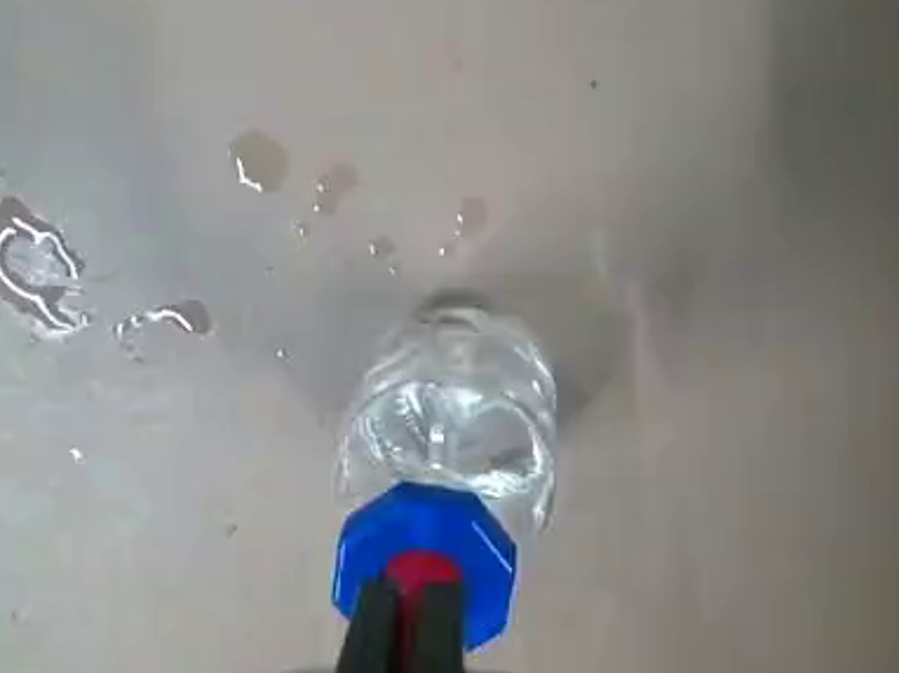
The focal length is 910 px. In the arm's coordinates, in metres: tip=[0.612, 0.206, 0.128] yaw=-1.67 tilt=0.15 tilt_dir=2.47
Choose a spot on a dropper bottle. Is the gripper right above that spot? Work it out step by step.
Dropper bottle: at (442, 444)
Going straight down, the gripper lands at: (448, 491)
Offset right in the image ≈ -0.002 m
Offset up in the image ≈ 0.009 m
Image right, in the arm's axes = (cos(yaw), sin(yaw)) = (cos(-1.67), sin(-1.67)) = (-0.099, -0.995)
Image up, in the arm's axes = (-sin(yaw), cos(yaw)) = (0.995, -0.099)
Move = offset right × image right + offset up × image up = -0.002 × (-0.099, -0.995) + 0.009 × (0.995, -0.099) = (0.009, 0.001) m
Target = tip + move = (0.612, 0.206) + (0.009, 0.001) = (0.621, 0.207) m
Length of the move = √(0.009² + 0.001²) = 0.009 m
Lined up (within 0.02 m)? 0.009 < 0.02, so yes
